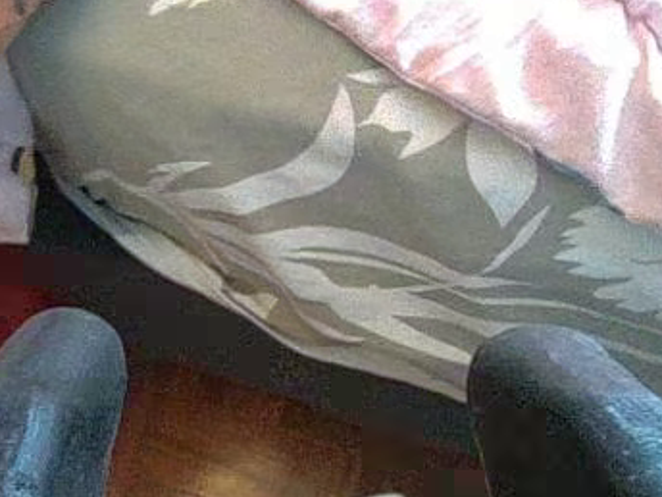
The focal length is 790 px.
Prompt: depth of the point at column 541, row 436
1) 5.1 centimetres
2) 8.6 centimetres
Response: 2) 8.6 centimetres

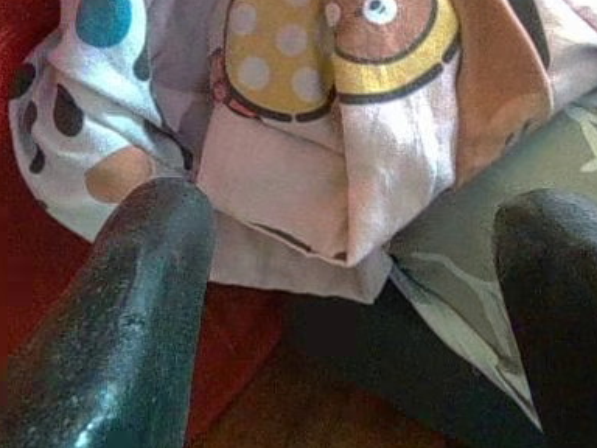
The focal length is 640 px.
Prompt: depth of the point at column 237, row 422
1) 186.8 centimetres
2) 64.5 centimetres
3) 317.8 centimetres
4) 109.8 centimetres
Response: 2) 64.5 centimetres

